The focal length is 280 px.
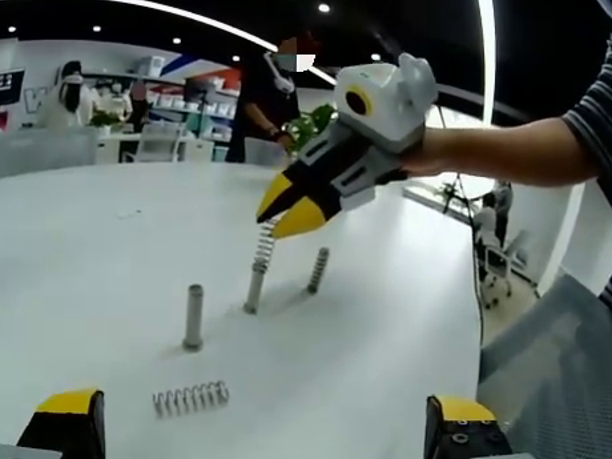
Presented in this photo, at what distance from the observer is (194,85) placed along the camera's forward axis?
3.554 metres

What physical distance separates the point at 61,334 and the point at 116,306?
6.5cm

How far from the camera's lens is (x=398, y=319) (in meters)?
0.335

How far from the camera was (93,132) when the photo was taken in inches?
32.39

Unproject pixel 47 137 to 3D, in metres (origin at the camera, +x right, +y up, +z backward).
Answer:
(-0.949, 0.401, -0.683)

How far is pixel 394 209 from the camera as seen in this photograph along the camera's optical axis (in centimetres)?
122.6

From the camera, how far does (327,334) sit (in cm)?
27.2

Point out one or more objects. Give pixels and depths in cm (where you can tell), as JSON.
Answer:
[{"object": "loose spring", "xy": [190, 397], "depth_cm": 15.7}, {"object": "mesh chair", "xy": [568, 375]}]

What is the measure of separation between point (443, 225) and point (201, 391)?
1337 millimetres

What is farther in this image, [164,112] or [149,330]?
[164,112]

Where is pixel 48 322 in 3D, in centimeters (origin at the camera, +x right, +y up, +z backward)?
(-22.7, -7.5, -16.0)

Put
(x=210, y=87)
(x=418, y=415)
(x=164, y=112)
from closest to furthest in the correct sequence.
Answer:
(x=418, y=415)
(x=210, y=87)
(x=164, y=112)

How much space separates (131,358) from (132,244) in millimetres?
218

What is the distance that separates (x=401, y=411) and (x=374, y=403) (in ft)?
0.087

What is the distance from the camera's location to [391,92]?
0.611ft

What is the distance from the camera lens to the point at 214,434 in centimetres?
13.5

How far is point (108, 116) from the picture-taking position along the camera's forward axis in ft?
8.104

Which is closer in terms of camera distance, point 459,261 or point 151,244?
point 151,244
